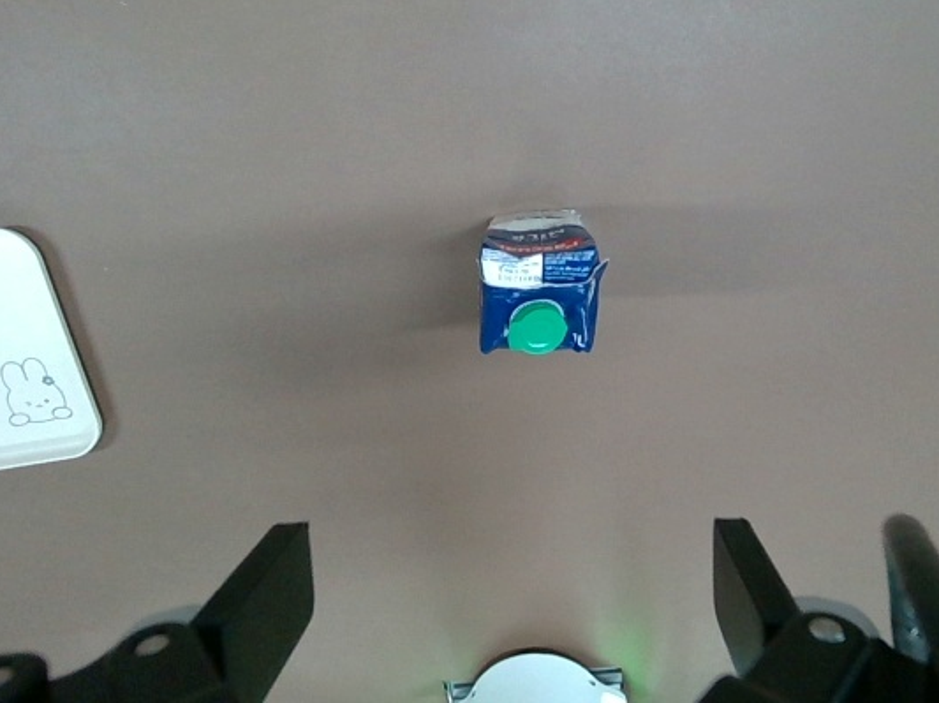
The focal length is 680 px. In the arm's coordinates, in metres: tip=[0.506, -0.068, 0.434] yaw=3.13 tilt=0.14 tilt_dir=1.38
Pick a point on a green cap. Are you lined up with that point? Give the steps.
Green cap: pixel (539, 325)
Going straight down, the gripper lands at: (544, 285)
Error right in the picture: about -0.003 m
Error up in the picture: about -0.022 m
Picture right, in the arm's axes = (cos(yaw), sin(yaw)) = (cos(3.13), sin(3.13)) = (-1.000, 0.012)
Picture up, in the arm's axes = (-sin(yaw), cos(yaw)) = (-0.012, -1.000)
Move = error right * picture right + error up * picture up = -0.003 * (-1.000, 0.012) + (-0.022) * (-0.012, -1.000) = (0.003, 0.022) m
Goal = tip + move = (0.506, -0.068) + (0.003, 0.022) = (0.509, -0.046) m
Length of the move = sqrt(0.003^2 + 0.022^2) = 0.022 m
Lined up (within 0.02 m)? 0.022 >= 0.02, so no
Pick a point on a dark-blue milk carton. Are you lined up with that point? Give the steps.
Dark-blue milk carton: pixel (543, 266)
Going straight down, the gripper lands at: (544, 285)
Error right in the picture: about 0.000 m
Error up in the picture: about 0.011 m
Picture right, in the arm's axes = (cos(yaw), sin(yaw)) = (cos(3.13), sin(3.13)) = (-1.000, 0.012)
Picture up, in the arm's axes = (-sin(yaw), cos(yaw)) = (-0.012, -1.000)
Move = error right * picture right + error up * picture up = 0.000 * (-1.000, 0.012) + 0.011 * (-0.012, -1.000) = (0.000, -0.011) m
Goal = tip + move = (0.506, -0.068) + (0.000, -0.011) = (0.506, -0.079) m
Length of the move = sqrt(0.000^2 + (-0.011)^2) = 0.011 m
Lined up (within 0.02 m)? 0.011 < 0.02, so yes
